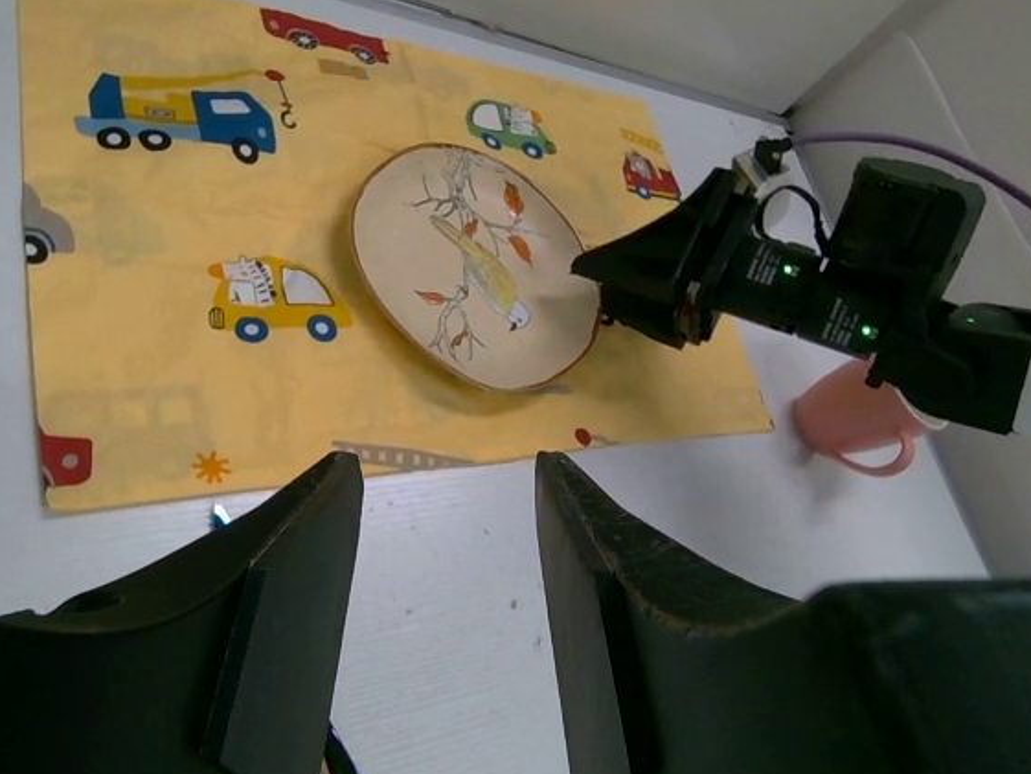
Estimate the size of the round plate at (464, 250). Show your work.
True size ≈ 19.3 cm
Opposite edges: (378, 169), (572, 362)
Size in the image = √((572 − 378)² + (362 − 169)²) = 274 px
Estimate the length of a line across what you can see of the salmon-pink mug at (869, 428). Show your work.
True size ≈ 9.9 cm
Opposite edges: (815, 384), (911, 462)
Size in the image = √((911 − 815)² + (462 − 384)²) = 124 px
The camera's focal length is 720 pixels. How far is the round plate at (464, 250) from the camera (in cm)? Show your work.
Depth = focal length × true size / size in the image = 720 × 19.3 / 274 = 50.7 cm
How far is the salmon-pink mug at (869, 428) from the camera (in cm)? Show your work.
Depth = focal length × true size / size in the image = 720 × 9.9 / 124 = 57.5 cm
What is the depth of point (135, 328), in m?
0.387
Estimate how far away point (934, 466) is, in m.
0.758
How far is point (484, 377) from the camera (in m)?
0.482
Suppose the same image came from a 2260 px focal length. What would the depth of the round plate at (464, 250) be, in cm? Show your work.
Depth = focal length × true size / size in the image = 2260 × 19.3 / 274 = 159.2 cm
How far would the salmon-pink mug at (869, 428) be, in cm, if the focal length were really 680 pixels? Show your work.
Depth = focal length × true size / size in the image = 680 × 9.9 / 124 = 54.3 cm
